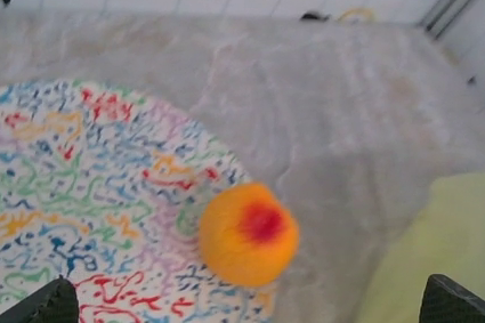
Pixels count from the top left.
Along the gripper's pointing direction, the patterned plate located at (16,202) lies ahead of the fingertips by 161 millimetres.
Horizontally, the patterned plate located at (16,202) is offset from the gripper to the left.
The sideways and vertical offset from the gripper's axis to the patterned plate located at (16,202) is 144 millimetres left and 86 millimetres down.
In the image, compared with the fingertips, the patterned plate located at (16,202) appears higher.
